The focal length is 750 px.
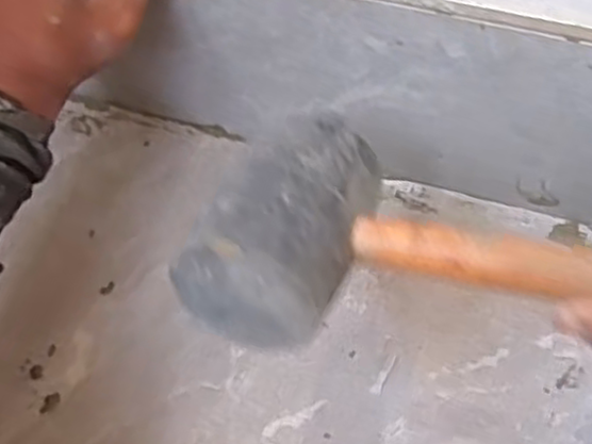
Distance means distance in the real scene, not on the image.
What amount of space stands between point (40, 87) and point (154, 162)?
0.497 feet

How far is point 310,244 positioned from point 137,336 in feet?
0.717

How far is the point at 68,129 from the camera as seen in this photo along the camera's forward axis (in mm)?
568

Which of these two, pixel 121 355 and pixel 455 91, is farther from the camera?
pixel 121 355

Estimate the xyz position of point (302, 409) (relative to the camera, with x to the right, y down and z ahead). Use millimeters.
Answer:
(6, 106, 438)

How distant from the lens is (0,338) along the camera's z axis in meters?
0.496

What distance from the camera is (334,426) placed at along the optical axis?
430mm

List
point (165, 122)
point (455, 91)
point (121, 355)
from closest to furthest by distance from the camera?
1. point (455, 91)
2. point (121, 355)
3. point (165, 122)

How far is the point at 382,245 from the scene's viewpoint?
0.315 metres

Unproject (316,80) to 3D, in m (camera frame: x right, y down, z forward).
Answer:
(0.014, -0.086, 0.456)

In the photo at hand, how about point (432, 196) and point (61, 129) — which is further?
point (61, 129)

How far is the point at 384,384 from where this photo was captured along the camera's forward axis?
43.6 cm

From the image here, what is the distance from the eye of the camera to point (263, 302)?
29.5cm

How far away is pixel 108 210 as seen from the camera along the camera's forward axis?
53.5 cm

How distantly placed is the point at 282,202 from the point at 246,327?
50mm

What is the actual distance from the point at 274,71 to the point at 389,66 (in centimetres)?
8.3

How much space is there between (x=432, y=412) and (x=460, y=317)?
0.192ft

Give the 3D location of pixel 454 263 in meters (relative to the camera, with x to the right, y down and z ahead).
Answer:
(0.065, 0.017, 0.304)

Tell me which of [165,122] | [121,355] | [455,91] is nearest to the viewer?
[455,91]

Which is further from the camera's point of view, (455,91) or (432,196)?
(432,196)

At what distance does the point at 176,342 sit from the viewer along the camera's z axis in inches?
18.69

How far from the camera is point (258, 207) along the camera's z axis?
0.299 m

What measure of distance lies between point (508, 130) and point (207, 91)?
0.682 ft
